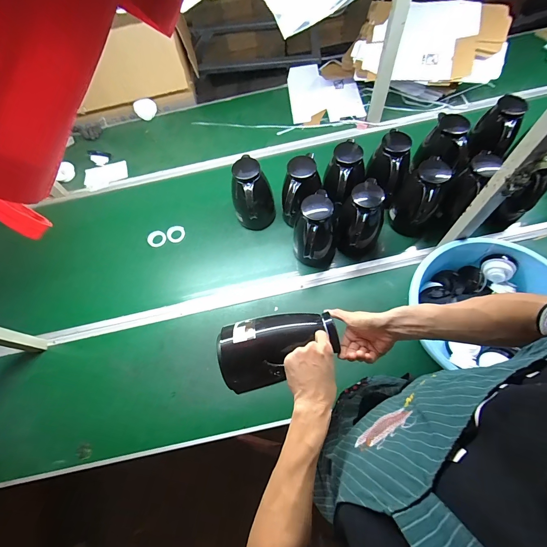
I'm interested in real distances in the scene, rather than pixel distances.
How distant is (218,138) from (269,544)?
4.184 feet

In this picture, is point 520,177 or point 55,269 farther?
point 55,269

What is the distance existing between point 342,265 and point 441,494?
0.748m

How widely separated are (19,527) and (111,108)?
1.723 metres

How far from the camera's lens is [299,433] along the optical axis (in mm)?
393

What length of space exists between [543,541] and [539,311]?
36.1 cm

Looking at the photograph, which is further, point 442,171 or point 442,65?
point 442,65

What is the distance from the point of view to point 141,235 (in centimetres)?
98.7

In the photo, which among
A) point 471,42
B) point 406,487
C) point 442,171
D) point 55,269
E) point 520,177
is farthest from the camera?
point 471,42

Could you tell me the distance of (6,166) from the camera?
183 mm

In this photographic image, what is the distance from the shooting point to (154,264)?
0.963 meters

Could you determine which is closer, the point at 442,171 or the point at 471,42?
the point at 442,171

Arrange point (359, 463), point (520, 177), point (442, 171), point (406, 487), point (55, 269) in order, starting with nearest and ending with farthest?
point (406, 487)
point (359, 463)
point (520, 177)
point (442, 171)
point (55, 269)

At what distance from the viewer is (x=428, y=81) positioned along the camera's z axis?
1075 mm

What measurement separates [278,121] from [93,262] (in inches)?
34.64

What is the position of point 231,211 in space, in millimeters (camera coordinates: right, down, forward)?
(-143, -209, 1010)

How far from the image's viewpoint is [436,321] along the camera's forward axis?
48.3 cm

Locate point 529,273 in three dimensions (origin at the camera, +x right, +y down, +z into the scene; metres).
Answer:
(0.663, -0.001, 0.776)

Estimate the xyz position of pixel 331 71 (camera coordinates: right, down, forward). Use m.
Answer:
(0.254, -0.889, 1.315)

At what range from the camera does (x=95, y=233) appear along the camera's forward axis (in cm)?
95.3

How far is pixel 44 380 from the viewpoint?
83.4 centimetres

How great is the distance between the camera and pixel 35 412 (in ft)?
2.618

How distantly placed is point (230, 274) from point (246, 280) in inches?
2.25
